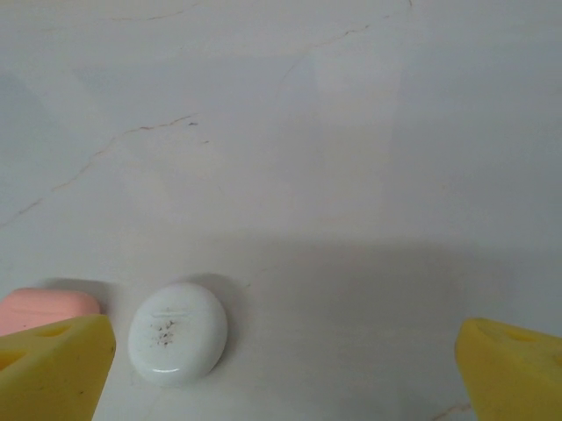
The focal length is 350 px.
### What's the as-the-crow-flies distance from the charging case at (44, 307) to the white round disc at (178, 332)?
3.2 inches.

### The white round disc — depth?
6.3 inches.

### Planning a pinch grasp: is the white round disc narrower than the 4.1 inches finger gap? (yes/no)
Yes.

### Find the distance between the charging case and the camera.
7.1 inches.

